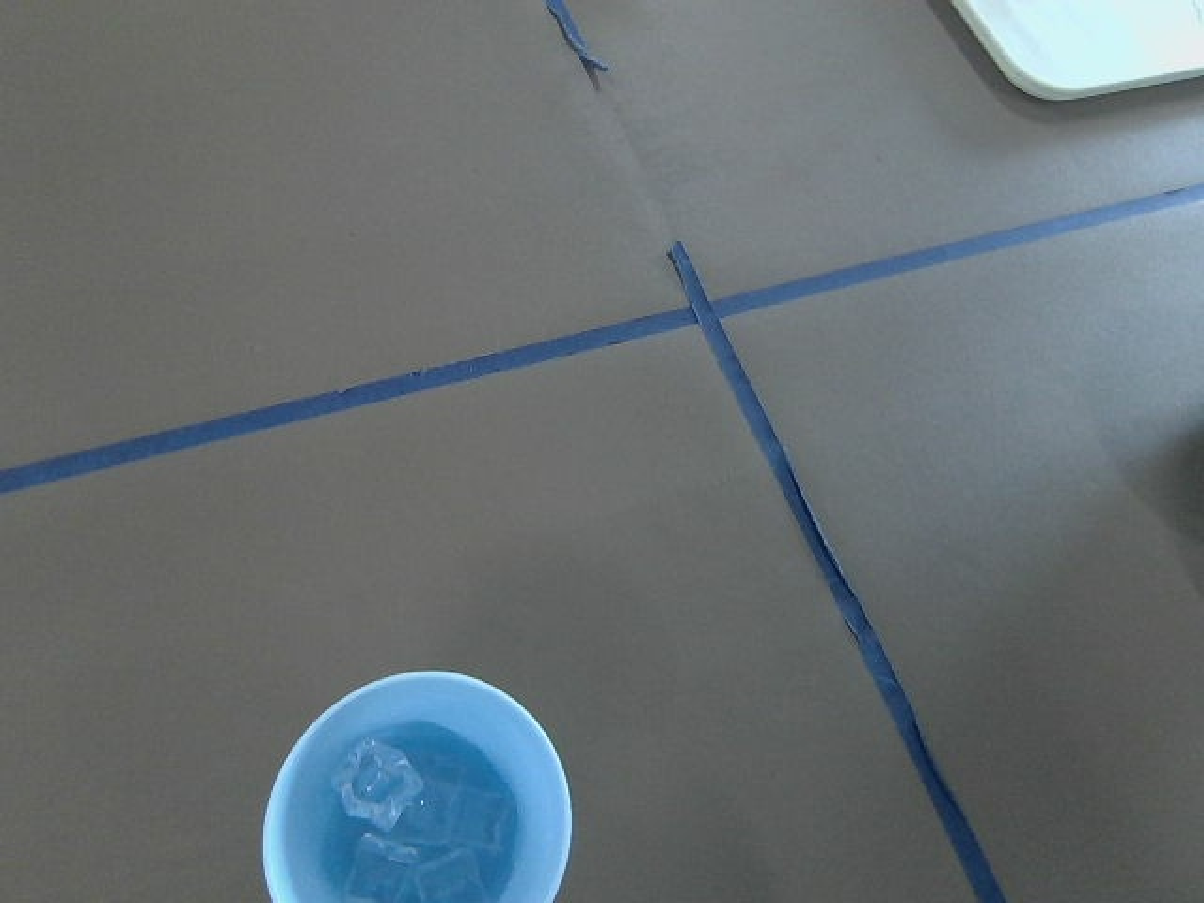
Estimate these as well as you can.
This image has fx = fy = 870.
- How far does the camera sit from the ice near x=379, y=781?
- 26.3cm
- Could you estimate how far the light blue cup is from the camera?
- 24.8cm
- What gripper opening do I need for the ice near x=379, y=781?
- 2.4cm
